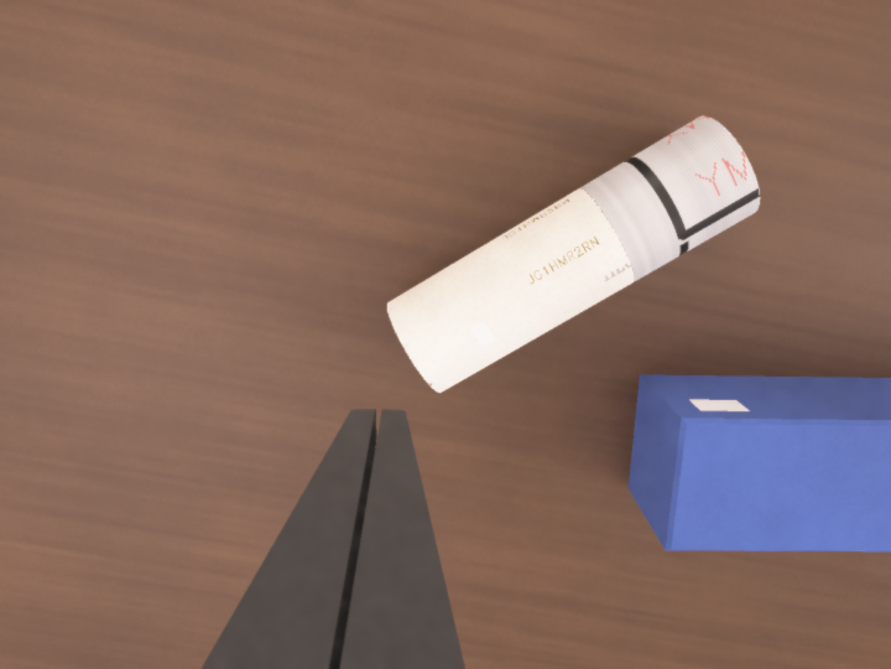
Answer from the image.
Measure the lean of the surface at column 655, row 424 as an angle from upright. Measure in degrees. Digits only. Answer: 0
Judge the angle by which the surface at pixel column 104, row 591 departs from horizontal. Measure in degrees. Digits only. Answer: 0
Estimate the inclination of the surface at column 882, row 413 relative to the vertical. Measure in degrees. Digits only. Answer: 0
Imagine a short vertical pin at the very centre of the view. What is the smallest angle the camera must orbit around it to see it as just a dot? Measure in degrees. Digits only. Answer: 15
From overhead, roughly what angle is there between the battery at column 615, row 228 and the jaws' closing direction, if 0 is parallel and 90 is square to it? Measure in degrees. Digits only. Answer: 32
